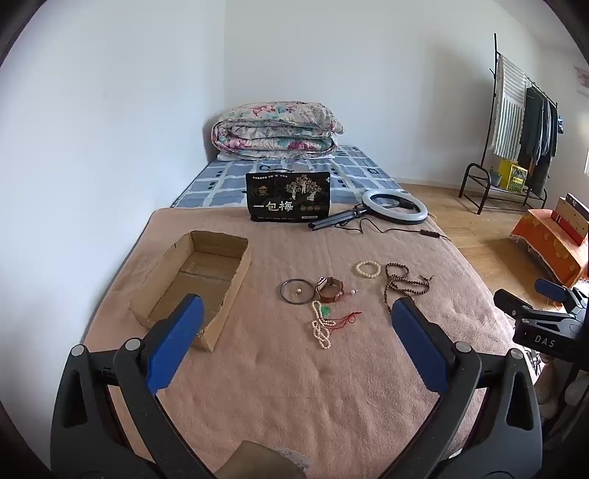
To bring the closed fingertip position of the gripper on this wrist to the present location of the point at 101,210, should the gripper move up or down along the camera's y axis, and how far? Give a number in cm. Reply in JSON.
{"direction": "up", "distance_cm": 8.7}

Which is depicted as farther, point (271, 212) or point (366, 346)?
point (271, 212)

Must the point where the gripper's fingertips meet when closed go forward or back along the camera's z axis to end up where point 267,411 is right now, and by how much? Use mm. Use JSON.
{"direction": "forward", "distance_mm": 123}

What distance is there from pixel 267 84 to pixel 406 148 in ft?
4.134

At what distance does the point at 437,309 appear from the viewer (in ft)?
1.316

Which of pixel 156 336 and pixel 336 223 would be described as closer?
pixel 156 336

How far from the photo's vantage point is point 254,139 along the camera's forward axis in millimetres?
1179

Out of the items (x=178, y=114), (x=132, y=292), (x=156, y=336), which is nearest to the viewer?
(x=156, y=336)

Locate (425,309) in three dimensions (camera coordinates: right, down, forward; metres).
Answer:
(0.277, 0.164, 0.405)

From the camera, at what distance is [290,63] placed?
4.320 feet

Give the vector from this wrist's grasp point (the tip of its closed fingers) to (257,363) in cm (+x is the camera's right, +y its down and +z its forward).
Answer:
(-6.2, 17.7, 19.1)

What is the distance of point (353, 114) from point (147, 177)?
1513 millimetres

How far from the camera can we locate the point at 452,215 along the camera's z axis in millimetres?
1431

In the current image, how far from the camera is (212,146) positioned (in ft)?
4.219

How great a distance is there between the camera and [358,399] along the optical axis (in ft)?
0.875

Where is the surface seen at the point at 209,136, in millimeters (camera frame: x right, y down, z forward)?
(-516, -575, 1216)

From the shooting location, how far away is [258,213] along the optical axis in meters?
0.655

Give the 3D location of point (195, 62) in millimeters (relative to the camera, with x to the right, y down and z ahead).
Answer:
(-505, -861, 829)

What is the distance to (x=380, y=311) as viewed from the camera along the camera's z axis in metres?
0.409

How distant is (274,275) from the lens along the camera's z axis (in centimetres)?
49.4

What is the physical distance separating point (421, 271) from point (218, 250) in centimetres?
50.5

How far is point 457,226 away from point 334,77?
1.399 metres

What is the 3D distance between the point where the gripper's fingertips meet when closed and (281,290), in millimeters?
337

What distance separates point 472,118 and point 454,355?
2.499 metres

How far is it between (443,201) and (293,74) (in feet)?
5.139

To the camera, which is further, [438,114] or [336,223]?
[438,114]

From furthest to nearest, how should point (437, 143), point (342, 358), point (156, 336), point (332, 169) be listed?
point (437, 143) > point (332, 169) > point (342, 358) > point (156, 336)
